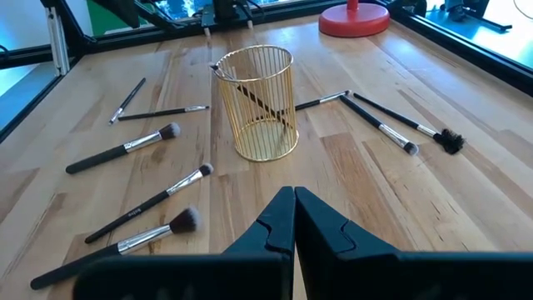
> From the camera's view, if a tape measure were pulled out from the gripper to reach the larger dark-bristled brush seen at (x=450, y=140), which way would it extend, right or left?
right
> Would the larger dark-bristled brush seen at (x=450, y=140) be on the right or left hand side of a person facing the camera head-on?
left
